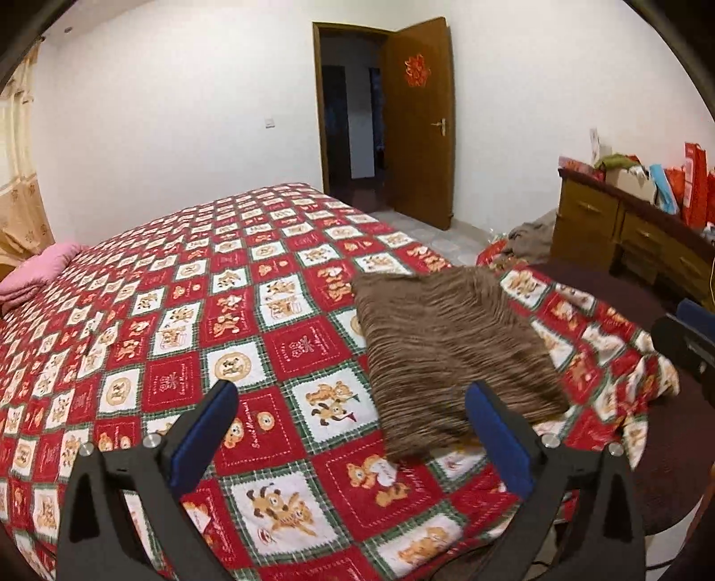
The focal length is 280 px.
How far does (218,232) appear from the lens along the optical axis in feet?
2.612

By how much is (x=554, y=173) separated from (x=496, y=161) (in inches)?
19.69

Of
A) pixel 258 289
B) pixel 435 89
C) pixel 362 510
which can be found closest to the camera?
pixel 362 510

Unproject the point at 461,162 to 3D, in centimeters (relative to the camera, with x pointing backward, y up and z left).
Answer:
(-193.2, 119.9, -93.7)

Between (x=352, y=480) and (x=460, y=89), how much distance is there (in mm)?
2493

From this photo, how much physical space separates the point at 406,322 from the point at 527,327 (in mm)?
155

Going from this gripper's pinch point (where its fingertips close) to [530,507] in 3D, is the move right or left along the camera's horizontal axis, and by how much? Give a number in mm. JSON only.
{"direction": "right", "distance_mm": 45}

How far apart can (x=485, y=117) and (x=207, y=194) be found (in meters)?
2.202

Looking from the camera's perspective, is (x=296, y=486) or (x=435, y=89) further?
(x=435, y=89)

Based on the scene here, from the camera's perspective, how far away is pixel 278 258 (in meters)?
0.590

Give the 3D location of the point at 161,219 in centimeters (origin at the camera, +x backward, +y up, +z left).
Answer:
(-112.2, 44.5, 97.0)

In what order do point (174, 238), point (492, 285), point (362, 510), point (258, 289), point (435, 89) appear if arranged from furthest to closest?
point (435, 89) > point (174, 238) > point (258, 289) > point (492, 285) > point (362, 510)

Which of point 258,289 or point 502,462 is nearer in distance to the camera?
point 502,462

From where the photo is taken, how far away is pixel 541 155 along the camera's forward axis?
4.141ft

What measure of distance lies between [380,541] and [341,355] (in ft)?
0.745

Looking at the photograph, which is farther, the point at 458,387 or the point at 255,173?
the point at 255,173

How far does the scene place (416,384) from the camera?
26.1cm

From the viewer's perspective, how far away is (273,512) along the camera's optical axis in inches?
7.57

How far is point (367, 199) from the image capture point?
121.68 inches

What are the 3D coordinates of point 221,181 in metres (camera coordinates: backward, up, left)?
(-1.786, 0.952, 0.983)

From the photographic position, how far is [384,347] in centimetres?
29.8

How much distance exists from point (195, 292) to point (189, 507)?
420 mm

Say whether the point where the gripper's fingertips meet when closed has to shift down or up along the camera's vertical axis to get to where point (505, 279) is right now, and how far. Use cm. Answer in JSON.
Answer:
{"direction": "up", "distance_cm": 8.2}

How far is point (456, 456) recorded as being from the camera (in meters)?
0.239

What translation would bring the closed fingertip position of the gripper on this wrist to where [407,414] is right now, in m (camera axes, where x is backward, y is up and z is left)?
(-0.117, -0.070, -0.056)

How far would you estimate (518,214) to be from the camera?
1.640 m

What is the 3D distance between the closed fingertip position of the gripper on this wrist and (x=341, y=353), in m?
0.220
